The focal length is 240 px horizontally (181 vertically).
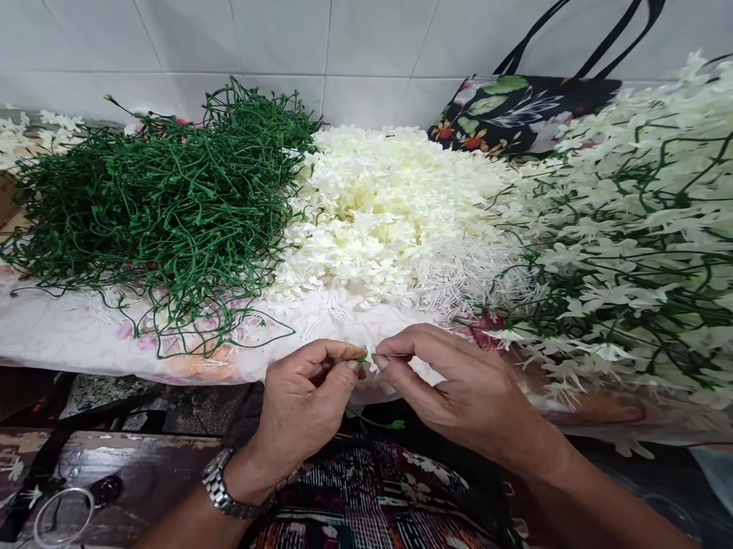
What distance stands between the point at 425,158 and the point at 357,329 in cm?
28.6

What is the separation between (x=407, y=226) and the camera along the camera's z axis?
0.973 feet

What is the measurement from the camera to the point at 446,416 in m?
0.16

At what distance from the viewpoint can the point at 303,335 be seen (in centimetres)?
23.4

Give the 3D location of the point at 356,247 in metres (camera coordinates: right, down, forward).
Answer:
(-0.012, -0.038, 0.269)

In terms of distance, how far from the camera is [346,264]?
0.26 m

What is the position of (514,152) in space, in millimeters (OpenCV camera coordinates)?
(237, -275, 502)

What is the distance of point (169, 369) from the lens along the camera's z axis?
0.18m

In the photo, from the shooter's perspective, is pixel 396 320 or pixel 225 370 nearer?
pixel 225 370

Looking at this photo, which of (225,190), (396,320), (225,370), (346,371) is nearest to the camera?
(346,371)

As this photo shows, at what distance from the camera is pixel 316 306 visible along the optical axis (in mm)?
261

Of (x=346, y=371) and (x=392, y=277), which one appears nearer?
(x=346, y=371)

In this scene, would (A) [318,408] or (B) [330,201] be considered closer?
(A) [318,408]

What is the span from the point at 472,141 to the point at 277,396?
569 millimetres

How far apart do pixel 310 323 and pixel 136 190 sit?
0.26 meters

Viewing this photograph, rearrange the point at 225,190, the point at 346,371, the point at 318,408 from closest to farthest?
the point at 318,408, the point at 346,371, the point at 225,190

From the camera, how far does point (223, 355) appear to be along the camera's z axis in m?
0.20

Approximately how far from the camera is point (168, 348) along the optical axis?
0.19 m

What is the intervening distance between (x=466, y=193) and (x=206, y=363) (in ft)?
1.37

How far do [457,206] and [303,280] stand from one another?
247 millimetres

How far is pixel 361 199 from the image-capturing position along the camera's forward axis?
30.3 centimetres

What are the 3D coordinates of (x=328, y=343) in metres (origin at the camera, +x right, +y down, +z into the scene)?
(-0.029, 0.069, 0.178)

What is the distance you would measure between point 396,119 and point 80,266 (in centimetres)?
66.7
